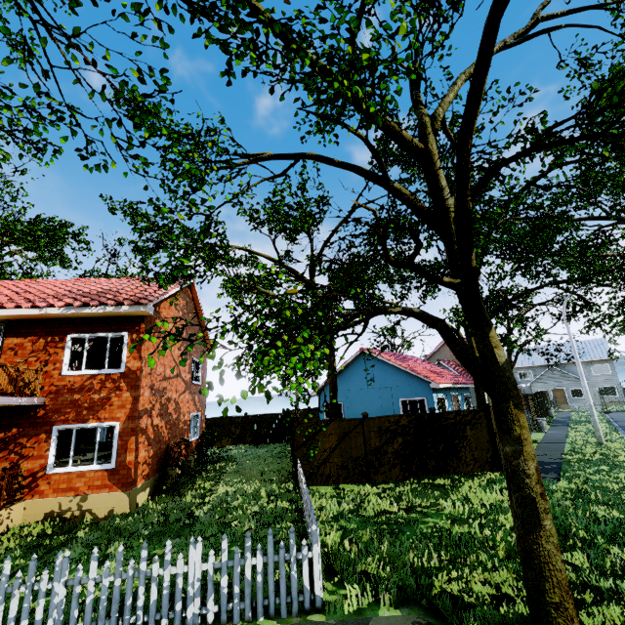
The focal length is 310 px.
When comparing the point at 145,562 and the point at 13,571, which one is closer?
the point at 145,562

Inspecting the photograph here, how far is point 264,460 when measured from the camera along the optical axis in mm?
17016

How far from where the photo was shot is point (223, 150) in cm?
784

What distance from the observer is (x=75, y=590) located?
4781 millimetres

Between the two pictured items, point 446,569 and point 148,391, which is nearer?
point 446,569

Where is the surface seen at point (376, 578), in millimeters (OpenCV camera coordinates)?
(1151, 4787, 5621)

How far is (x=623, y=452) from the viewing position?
14969mm

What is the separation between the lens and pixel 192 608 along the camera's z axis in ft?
15.9

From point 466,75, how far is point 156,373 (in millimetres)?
13370

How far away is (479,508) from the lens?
27.7 ft

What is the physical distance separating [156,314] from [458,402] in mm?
23512

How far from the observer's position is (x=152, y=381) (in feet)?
39.0

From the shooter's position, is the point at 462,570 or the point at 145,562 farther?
the point at 462,570

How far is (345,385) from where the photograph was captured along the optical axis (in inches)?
1025

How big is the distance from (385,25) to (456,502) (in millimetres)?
10466

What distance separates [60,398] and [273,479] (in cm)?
812

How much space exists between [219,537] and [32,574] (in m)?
3.95

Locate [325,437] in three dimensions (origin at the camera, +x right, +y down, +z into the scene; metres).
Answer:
(0.53, 4.96, 12.45)

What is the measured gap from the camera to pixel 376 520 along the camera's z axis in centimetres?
828

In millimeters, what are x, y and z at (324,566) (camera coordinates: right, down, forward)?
(246, 5120, 6289)

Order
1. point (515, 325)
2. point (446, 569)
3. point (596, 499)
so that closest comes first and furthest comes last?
point (446, 569)
point (596, 499)
point (515, 325)

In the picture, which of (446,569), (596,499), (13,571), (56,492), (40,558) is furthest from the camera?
(56,492)

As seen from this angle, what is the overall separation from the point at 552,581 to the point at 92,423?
1202cm
